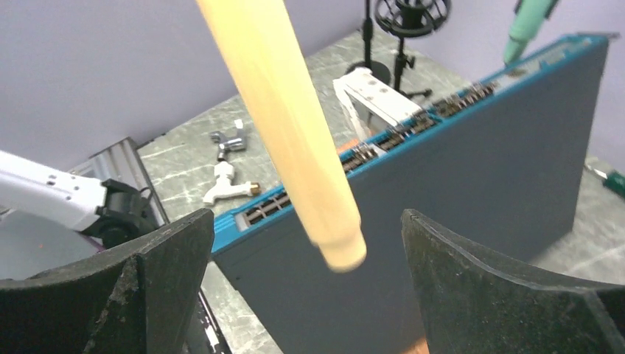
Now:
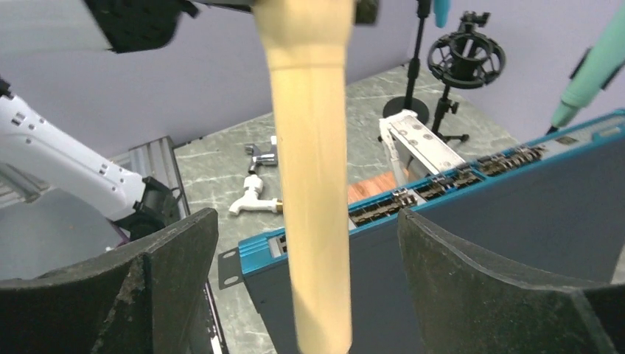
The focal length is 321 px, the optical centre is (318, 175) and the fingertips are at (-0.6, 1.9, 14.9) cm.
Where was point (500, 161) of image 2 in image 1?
[455, 102]
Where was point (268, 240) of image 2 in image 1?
[234, 216]
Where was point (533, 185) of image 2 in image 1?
[490, 121]
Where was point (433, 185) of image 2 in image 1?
[392, 136]
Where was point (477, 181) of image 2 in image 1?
[434, 125]
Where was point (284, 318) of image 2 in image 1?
[263, 292]
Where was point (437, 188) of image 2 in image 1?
[396, 138]
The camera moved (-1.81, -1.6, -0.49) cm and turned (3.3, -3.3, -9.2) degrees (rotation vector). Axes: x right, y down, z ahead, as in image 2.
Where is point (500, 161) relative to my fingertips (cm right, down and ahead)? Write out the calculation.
Match in image 1: (455, 102)
Lens distortion: small
With the camera's turn undone = (455, 102) rotated by (-3.3, 3.3, 9.2) degrees = (485, 144)
Parallax in y = 144 - 161 = -17 px
Pixels from centre = 144 - 175 = -31 px
Depth = (focal length × move down - pixels from centre × move ahead) / parallax = (321 × (-1.6) - (-31) × (-0.49)) / (-17) = (-513.6 - 15.19) / (-17) = -528.79 / (-17) = 31.1 cm
Right of the camera ≈ 17.9 cm
Down from the camera ≈ -1.4 cm
From the fingertips = (right, down, depth) - fingertips = (17.9, -1.4, 31.1) - (-0.6, 1.9, 14.9) = (18.5, -3.3, 16.2) cm
Would the fingertips close on that exact spot? no
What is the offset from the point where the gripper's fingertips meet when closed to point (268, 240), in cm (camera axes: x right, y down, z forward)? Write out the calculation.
Match in image 1: (234, 216)
Lens distortion: small
With the camera's turn undone = (234, 216) rotated by (-3.3, 3.3, 9.2) degrees = (246, 222)
Parallax in x = 246 - 268 = -22 px
Pixels from centre = 246 - 318 = -72 px
Depth = (focal length × move right - pixels from centre × move ahead) / parallax = (321 × (-1.81) - (-72) × (-0.49)) / (-22) = (-581.01 - 35.28) / (-22) = -616.29 / (-22) = 28.0 cm
Right of the camera = (x - centre x) × depth / focal length = (268 - 318) × 28.0 / 321 = -4.4 cm
Down from the camera = (y - centre y) × depth / focal length = (240 - 175) × 28.0 / 321 = 5.7 cm
From the fingertips = (right, down, depth) - fingertips = (-4.4, 5.7, 28.0) - (-0.6, 1.9, 14.9) = (-3.8, 3.8, 13.1) cm
Would the fingertips close on that exact spot? no
